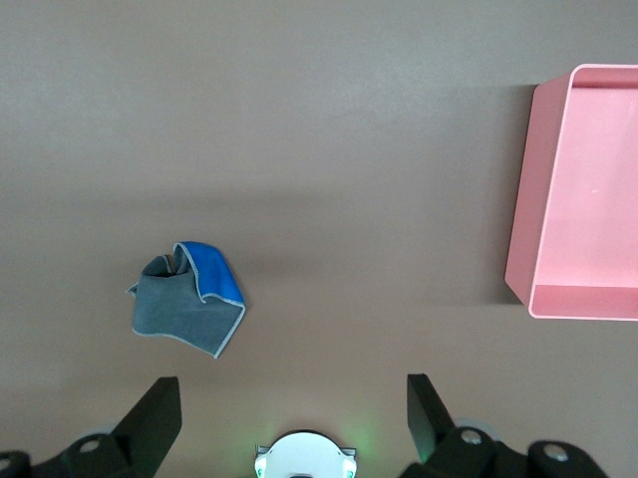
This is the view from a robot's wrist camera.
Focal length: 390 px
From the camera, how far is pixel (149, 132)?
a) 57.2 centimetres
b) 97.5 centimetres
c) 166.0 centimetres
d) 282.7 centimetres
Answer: a) 57.2 centimetres
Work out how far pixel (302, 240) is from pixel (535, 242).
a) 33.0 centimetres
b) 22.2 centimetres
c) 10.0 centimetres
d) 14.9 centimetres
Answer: a) 33.0 centimetres
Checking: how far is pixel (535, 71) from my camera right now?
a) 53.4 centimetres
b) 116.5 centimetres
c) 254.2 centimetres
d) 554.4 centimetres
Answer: a) 53.4 centimetres
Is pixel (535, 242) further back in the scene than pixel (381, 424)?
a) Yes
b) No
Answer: b) No
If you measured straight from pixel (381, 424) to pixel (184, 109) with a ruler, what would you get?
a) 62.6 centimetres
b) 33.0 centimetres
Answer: a) 62.6 centimetres
